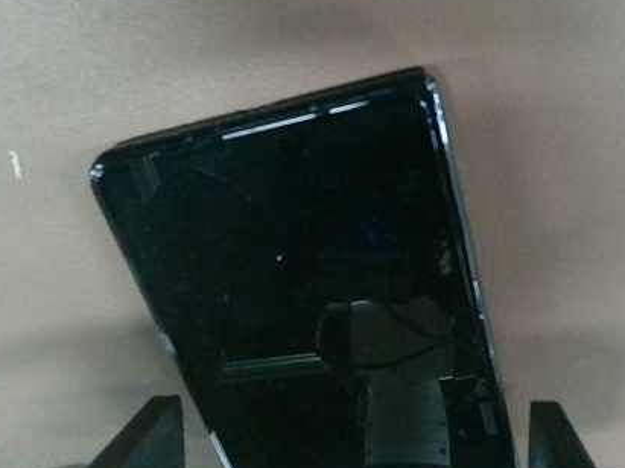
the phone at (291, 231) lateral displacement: Left: 1.2 cm.
